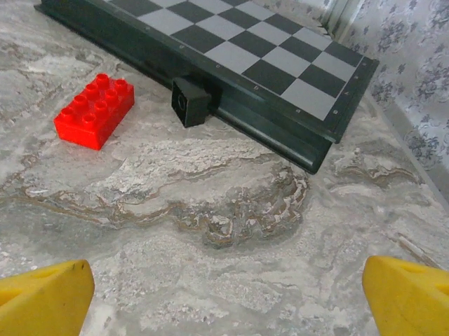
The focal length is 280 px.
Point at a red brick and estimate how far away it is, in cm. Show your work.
Pixel: (94, 110)
Edges: (71, 142), (118, 79)
Apparent size = sqrt((118 - 71)^2 + (142 - 79)^2) = 79 px
Physical size ≈ 6.3 cm
Distance = focal length * physical size / apparent size = 280 * 6.3 / 79 = 22.3 cm
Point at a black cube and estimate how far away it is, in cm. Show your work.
Pixel: (189, 100)
Edges: (190, 127), (192, 82)
Apparent size = sqrt((192 - 190)^2 + (127 - 82)^2) = 45 px
Physical size ≈ 3.7 cm
Distance = focal length * physical size / apparent size = 280 * 3.7 / 45 = 23.0 cm
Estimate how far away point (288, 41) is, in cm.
29.9
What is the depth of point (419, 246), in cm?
21.3
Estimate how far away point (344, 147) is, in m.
0.270
